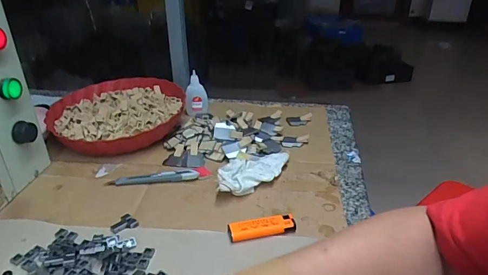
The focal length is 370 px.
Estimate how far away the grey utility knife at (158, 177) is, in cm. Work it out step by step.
Opposite edges: (105, 183), (199, 173)
Actual size across the line of sight ≈ 14.0 cm
Size in pixels = √((199 - 105)² + (183 - 173)²) = 95 px
Distance from the camera = focal length × actual size / size in pixels = 370 × 14.0 / 95 = 54.5 cm
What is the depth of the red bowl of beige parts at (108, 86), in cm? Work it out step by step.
Opposite edges: (46, 127), (185, 100)
Actual size across the line of sight ≈ 26.5 cm
Size in pixels = √((185 - 46)² + (127 - 100)²) = 142 px
Distance from the camera = focal length × actual size / size in pixels = 370 × 26.5 / 142 = 69.0 cm
